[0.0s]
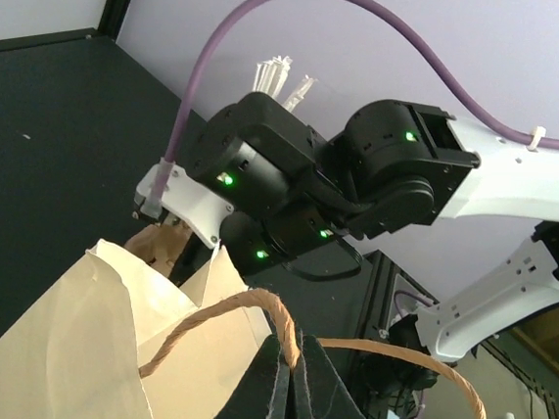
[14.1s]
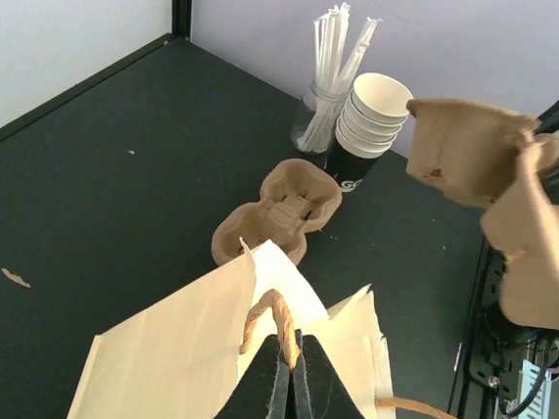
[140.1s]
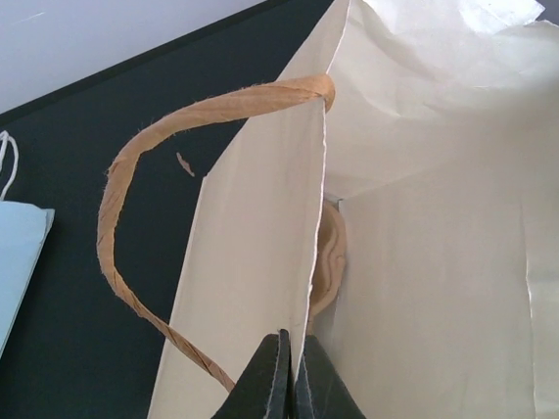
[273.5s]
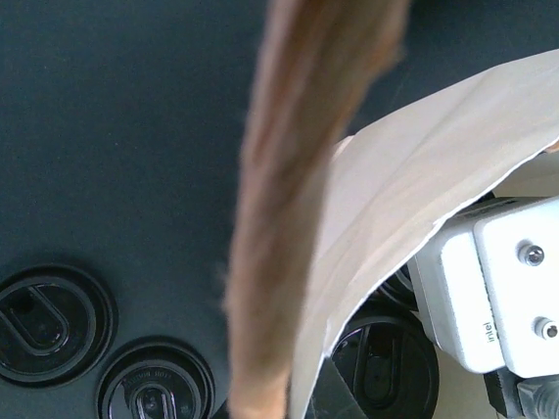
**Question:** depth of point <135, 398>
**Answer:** 27.8 cm.

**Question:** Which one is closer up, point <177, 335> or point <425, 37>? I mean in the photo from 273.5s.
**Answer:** Point <177, 335>.

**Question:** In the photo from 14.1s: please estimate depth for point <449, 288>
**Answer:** 57.3 cm.

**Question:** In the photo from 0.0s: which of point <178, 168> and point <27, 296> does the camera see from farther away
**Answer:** Point <27, 296>.

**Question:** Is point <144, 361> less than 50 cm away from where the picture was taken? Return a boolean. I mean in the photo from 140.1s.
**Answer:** True

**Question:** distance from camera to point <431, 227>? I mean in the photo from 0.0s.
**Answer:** 77.9 cm.

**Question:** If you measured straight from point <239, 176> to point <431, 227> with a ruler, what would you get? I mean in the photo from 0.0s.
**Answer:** 64.1 cm.

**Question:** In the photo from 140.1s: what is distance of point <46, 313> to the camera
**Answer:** 37.8 cm.

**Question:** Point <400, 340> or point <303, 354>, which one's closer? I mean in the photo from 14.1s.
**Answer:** Point <303, 354>.

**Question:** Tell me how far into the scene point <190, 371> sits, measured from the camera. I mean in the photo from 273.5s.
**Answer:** 28.6 cm.

